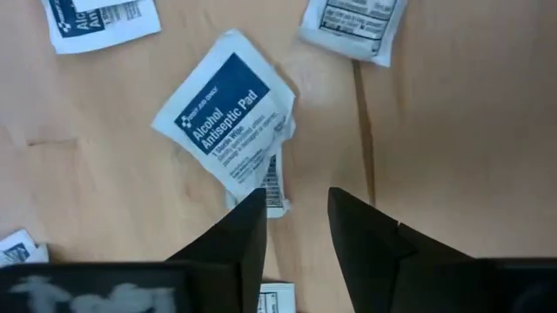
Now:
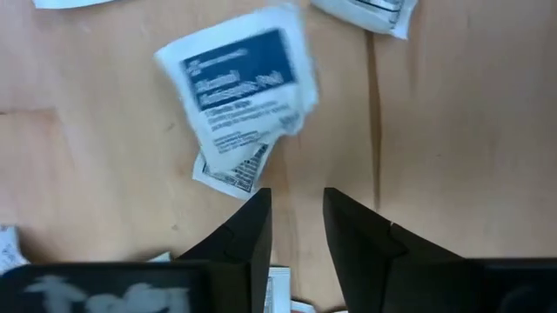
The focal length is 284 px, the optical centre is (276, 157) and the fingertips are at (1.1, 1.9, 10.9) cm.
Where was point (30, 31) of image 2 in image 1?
[54, 73]
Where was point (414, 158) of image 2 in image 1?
[408, 169]
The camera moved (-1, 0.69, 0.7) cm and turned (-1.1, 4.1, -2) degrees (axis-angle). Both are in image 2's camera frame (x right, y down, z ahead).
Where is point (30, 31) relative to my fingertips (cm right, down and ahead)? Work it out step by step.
In image 1: (54, 73)
Lens distortion: small
Without the rotation = (54, 73) rotated by (1.1, -4.1, 2) degrees = (21, 53)
Shift in y = 53 − 31 = 22 px
Pixels from centre = 53 − 157 = -104 px
Depth = (focal length × move down − pixels from centre × move ahead) ÷ shift = (284 × 0.69 − (-104) × 0.7) ÷ 22 = (195.96 − (-72.8)) ÷ 22 = 268.76 ÷ 22 = 12.2 cm
Right of the camera ≈ -10.7 cm
Down from the camera ≈ -5.5 cm
Offset = (right, down, depth) − fingertips = (-10.7, -5.5, 12.2) − (1.1, 1.9, 10.9) = (-11.8, -7.4, 1.3) cm
Is that point where the fingertips would close? no
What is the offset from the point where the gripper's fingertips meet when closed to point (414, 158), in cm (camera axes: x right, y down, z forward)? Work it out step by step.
In image 1: (408, 169)
Lens distortion: small
Without the rotation = (408, 169) rotated by (1.1, -4.1, 2) degrees = (384, 167)
Shift in x = 384 − 414 = -30 px
Pixels from centre = 384 − 276 = 108 px
Depth = (focal length × move right − pixels from centre × move ahead) ÷ shift = (284 × (-1) − 108 × 0.7) ÷ (-30) = (-284 − 75.6) ÷ (-30) = -359.6 ÷ (-30) = 12.0 cm
Right of the camera = (x − centre x) × depth ÷ focal length = (414 − 276) × 12.0 ÷ 284 = 5.8 cm
Down from the camera = (y − centre y) × depth ÷ focal length = (158 − 157) × 12.0 ÷ 284 = 0.0 cm
Offset = (right, down, depth) − fingertips = (5.8, 0.0, 12.0) − (1.1, 1.9, 10.9) = (4.7, -1.9, 1.1) cm
Is that point where the fingertips would close? no
